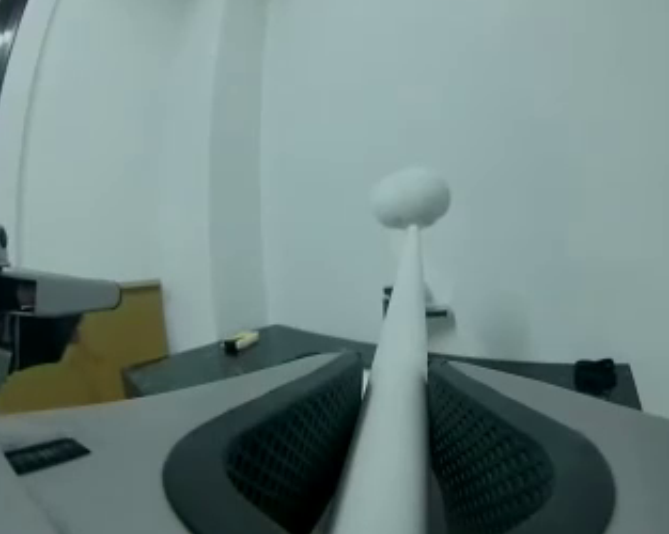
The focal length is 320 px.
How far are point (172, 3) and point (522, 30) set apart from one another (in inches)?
60.02

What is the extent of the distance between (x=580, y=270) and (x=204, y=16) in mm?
1569

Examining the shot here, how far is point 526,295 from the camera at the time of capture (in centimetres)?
65.4

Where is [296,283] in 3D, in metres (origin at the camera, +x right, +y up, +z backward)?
(-0.129, -0.054, -1.112)

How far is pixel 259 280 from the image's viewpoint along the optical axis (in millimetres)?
1200

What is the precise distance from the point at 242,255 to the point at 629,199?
44.70 inches

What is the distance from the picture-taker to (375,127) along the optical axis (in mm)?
847

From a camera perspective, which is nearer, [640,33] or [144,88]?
[640,33]

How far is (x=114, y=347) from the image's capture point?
1127 millimetres

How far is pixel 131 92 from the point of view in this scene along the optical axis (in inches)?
44.30

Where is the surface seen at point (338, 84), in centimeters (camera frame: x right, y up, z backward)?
(-0.3, 56.7, -91.0)

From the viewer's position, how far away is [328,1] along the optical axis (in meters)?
0.903

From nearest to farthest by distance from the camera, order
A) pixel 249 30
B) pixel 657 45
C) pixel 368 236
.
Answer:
pixel 657 45
pixel 368 236
pixel 249 30

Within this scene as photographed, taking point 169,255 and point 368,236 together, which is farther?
point 169,255

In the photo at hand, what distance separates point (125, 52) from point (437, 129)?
4.282ft

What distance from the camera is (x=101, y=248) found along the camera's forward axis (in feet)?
3.716

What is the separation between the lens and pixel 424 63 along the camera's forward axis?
723mm
